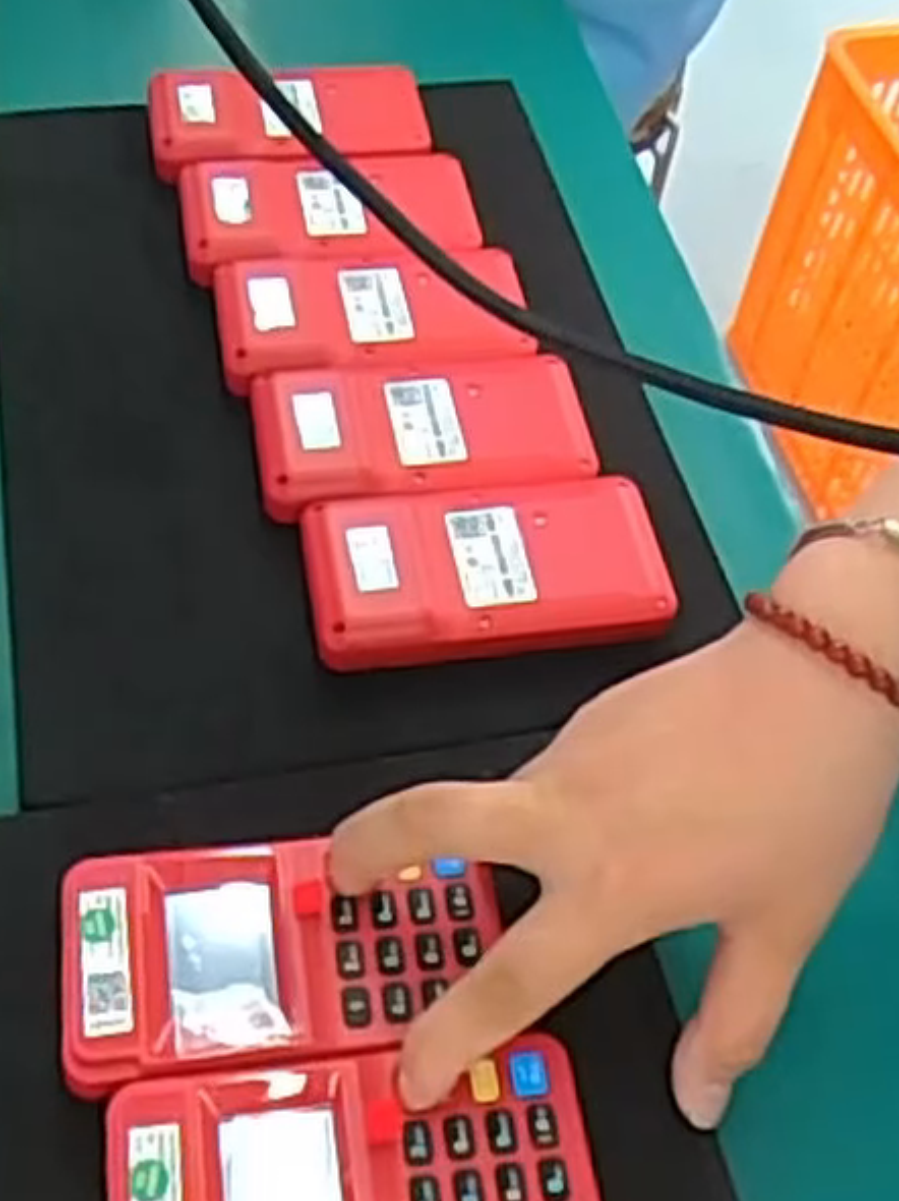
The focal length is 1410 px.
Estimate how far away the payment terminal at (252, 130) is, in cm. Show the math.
Edge pixels: (149, 129), (421, 95)
Actual size ≈ 12.5 cm
Apparent size = √((421 - 149)² + (129 - 95)²) = 274 px
Depth = focal length × actual size / apparent size = 1410 × 12.5 / 274 = 64.3 cm
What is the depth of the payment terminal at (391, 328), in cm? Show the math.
Edge pixels: (216, 332), (521, 289)
Actual size ≈ 12.4 cm
Apparent size = √((521 - 216)² + (332 - 289)²) = 308 px
Depth = focal length × actual size / apparent size = 1410 × 12.4 / 308 = 56.8 cm
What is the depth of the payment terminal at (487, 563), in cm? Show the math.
Edge pixels: (308, 591), (662, 551)
Actual size ≈ 12.4 cm
Apparent size = √((662 - 308)² + (591 - 551)²) = 356 px
Depth = focal length × actual size / apparent size = 1410 × 12.4 / 356 = 49.1 cm
